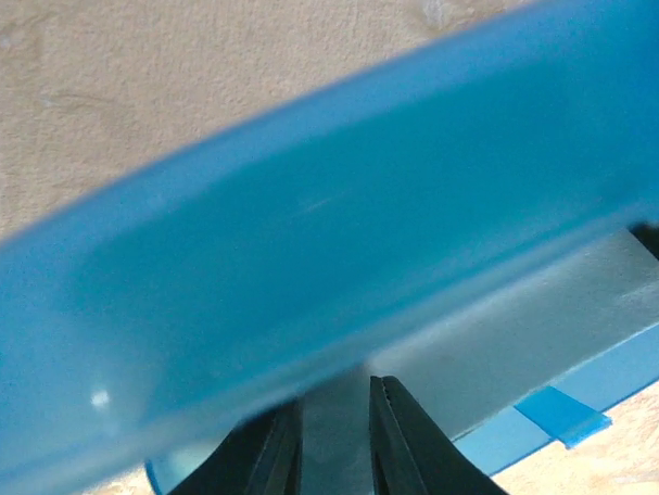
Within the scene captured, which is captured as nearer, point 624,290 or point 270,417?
point 270,417

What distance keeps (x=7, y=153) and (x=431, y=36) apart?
91 mm

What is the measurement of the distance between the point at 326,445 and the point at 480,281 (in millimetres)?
55

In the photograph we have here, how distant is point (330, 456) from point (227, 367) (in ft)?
0.104

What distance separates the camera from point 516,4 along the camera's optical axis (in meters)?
0.098

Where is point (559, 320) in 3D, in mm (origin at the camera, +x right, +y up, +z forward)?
(59, -19, 109)

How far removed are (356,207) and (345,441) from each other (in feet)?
0.178

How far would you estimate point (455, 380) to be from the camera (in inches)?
4.09

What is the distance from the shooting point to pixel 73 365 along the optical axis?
0.085 metres

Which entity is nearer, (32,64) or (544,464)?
(32,64)

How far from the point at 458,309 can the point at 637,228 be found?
5.0cm

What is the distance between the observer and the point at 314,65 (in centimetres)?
9.1

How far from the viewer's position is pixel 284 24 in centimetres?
8.8

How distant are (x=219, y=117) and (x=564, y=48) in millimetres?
83

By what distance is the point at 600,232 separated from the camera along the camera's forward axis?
11.3cm

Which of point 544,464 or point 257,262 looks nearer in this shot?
point 257,262

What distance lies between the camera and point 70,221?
0.085 meters

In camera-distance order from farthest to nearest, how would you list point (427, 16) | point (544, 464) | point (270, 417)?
1. point (544, 464)
2. point (427, 16)
3. point (270, 417)

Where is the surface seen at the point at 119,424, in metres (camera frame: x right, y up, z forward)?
(-0.044, -0.037, 0.088)

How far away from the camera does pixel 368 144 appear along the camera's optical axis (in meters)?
0.095

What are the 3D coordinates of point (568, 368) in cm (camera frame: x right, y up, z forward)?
(6.0, -3.0, 10.5)

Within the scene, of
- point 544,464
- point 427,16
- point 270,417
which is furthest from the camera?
point 544,464

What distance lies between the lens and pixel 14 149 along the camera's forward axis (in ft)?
0.266
